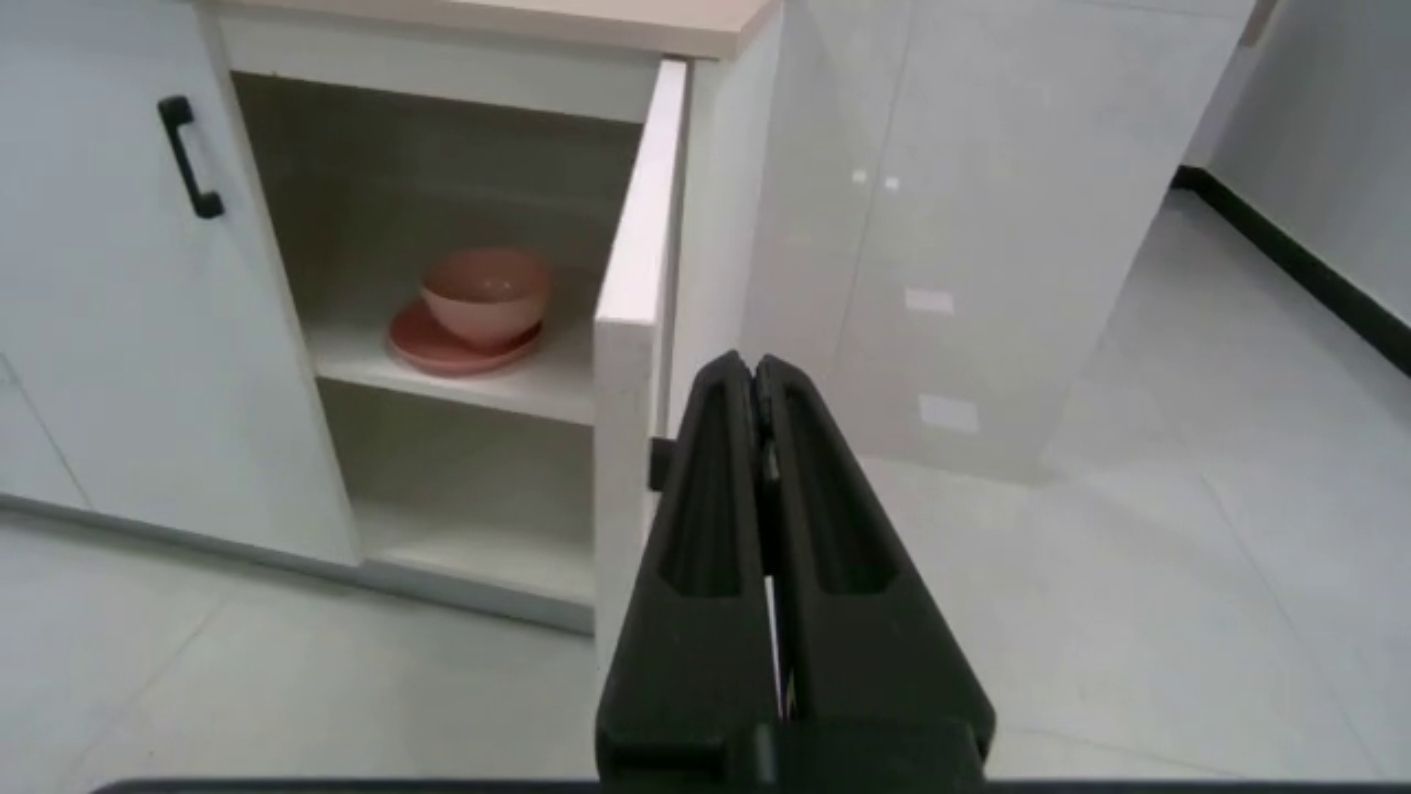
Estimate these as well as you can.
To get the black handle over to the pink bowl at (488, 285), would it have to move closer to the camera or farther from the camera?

Farther.

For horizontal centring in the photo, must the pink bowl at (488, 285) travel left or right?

Right.

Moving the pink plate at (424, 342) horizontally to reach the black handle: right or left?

Left.

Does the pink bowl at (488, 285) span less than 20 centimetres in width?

Yes.

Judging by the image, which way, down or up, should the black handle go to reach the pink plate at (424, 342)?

Down.

